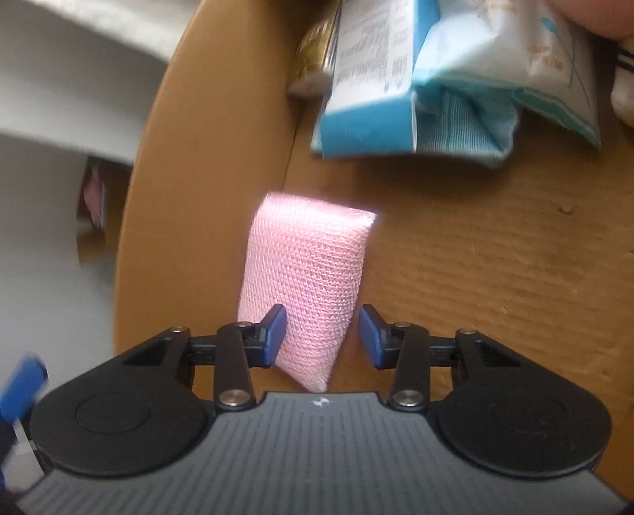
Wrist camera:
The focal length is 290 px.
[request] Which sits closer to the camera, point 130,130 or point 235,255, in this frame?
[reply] Point 235,255.
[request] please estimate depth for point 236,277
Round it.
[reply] 20 centimeters.
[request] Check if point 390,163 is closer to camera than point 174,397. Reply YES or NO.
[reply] NO.
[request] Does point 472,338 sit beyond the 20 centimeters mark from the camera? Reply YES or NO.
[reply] NO.
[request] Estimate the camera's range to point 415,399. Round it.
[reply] 6 centimeters.
